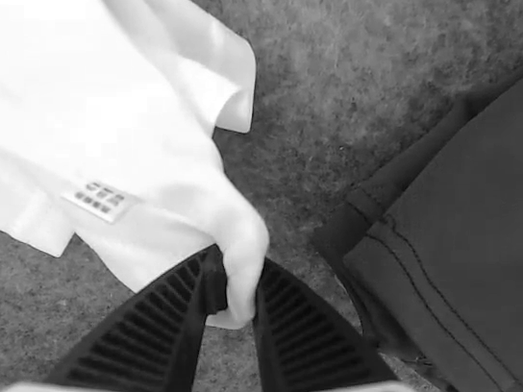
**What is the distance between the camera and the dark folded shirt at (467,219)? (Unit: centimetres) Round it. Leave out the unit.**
14

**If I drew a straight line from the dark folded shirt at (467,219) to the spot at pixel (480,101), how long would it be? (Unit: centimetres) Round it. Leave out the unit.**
4

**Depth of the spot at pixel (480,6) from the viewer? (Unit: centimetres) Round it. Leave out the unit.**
17

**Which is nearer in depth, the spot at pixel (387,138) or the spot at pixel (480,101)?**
spot at pixel (480,101)

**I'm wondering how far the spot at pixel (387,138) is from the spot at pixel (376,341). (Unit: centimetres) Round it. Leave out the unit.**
8

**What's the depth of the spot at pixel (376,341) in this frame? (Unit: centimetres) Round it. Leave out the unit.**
17

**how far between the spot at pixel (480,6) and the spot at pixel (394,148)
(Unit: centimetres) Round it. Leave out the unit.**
6

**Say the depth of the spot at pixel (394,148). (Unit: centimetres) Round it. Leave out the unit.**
18

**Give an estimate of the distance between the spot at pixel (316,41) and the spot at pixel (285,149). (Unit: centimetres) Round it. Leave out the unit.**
4

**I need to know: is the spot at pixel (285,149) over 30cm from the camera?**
no

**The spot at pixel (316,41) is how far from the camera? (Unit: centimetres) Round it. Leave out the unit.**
16

